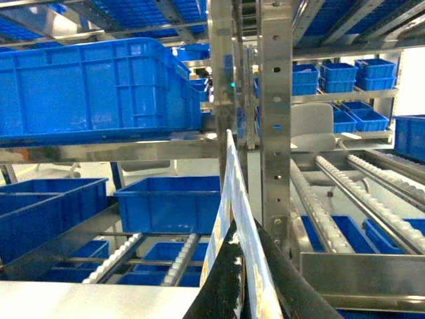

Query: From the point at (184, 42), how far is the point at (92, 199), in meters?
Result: It's about 0.823 meters.
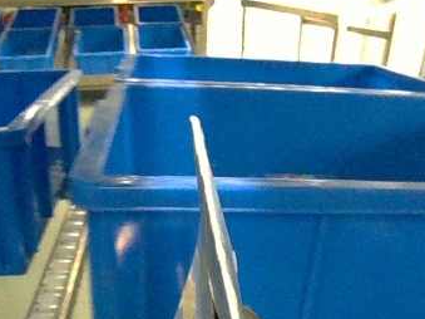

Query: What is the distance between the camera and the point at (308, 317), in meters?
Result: Somewhere near 0.306 meters.
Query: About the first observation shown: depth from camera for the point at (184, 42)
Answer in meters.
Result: It's about 1.022 meters away.
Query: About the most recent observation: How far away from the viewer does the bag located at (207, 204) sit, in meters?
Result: Looks like 0.122 meters.
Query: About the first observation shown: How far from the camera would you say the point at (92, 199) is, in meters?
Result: The point at (92, 199) sits about 1.269 meters away.
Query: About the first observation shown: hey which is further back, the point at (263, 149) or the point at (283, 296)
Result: I'd go with the point at (263, 149).
